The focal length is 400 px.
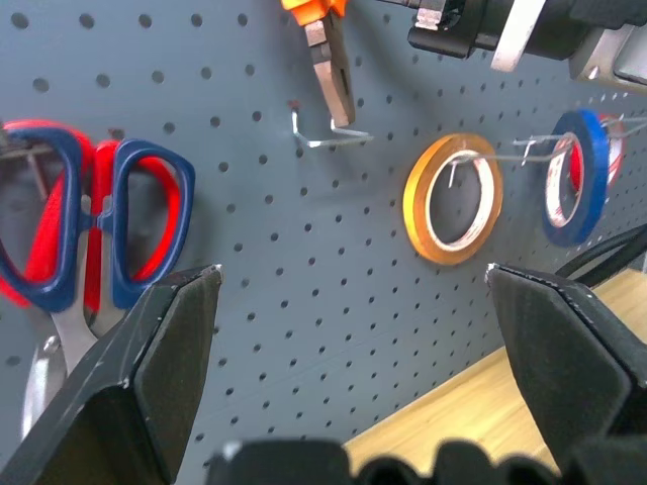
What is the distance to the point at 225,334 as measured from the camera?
254mm

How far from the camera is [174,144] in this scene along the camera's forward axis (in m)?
0.20

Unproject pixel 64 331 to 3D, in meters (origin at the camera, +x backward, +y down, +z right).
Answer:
(-0.176, 0.039, -0.115)

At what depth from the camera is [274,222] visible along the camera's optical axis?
0.25 meters

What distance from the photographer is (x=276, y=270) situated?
26.0 centimetres

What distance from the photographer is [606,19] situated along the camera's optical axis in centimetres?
14.3

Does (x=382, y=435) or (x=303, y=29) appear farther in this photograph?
(x=382, y=435)

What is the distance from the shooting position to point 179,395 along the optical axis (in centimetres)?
7.6

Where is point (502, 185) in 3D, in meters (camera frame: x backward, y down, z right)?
(-0.361, -0.055, 0.165)

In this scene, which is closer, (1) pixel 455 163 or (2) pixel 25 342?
(2) pixel 25 342

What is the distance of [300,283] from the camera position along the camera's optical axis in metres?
0.27

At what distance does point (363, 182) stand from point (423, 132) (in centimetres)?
6.3

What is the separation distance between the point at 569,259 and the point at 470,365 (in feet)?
0.59

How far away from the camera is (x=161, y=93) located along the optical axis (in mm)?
195

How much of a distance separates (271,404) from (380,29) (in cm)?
26.7

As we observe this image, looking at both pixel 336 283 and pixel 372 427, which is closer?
pixel 336 283

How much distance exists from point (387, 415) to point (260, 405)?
140 mm

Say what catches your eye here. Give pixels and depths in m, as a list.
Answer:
- bare metal hook (316, 143): 0.242 m
